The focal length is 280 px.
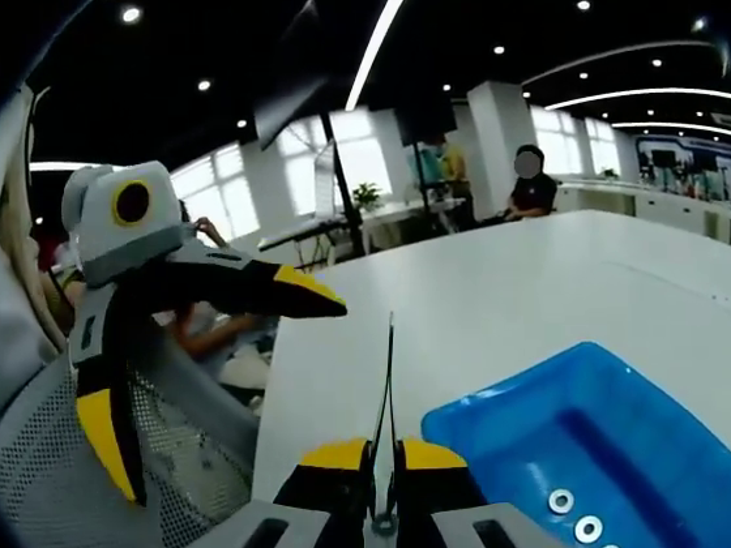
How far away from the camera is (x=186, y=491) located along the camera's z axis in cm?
11.2

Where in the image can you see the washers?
(586, 527)

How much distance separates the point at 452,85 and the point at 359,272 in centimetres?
432.7

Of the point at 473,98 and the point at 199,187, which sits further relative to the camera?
the point at 199,187

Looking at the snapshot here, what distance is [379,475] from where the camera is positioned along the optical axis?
13.8 cm

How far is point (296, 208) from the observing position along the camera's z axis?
161.28 inches

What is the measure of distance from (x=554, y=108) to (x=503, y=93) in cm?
204.2

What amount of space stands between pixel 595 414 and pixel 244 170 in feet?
15.137

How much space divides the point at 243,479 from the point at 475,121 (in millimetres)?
4563

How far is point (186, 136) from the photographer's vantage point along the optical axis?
3.068 metres

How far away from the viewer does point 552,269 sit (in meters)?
0.377

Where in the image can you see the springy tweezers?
(390,355)

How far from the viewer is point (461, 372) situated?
21.6cm

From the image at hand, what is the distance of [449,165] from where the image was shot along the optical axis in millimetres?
2163

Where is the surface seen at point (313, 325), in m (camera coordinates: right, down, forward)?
(-0.075, 0.073, 0.388)

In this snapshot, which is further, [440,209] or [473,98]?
[473,98]

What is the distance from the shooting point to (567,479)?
0.289 feet

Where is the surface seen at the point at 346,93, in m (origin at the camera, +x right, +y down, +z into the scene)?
(-0.322, -2.746, 3.512)

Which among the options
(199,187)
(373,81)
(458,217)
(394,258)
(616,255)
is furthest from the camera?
(199,187)
